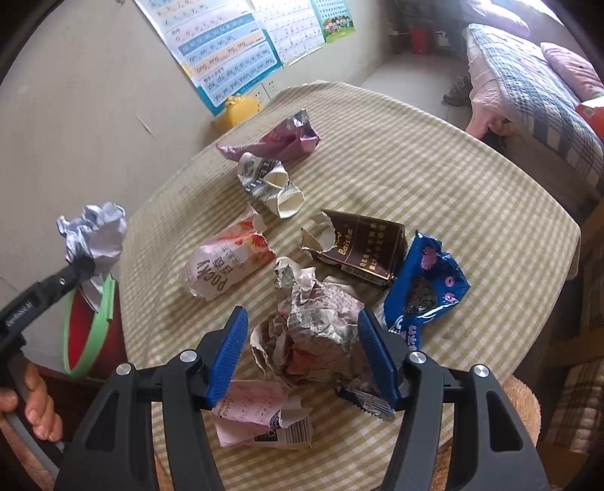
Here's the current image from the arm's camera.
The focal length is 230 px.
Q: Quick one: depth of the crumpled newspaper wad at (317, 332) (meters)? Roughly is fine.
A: 0.11 m
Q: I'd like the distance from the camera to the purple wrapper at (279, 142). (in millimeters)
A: 262 mm
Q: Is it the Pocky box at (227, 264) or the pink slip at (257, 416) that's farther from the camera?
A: the Pocky box
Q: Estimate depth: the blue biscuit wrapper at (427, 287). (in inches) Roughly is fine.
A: 6 in
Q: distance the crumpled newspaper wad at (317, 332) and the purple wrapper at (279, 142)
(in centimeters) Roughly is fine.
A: 24 cm
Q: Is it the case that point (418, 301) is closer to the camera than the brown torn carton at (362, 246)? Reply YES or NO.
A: YES
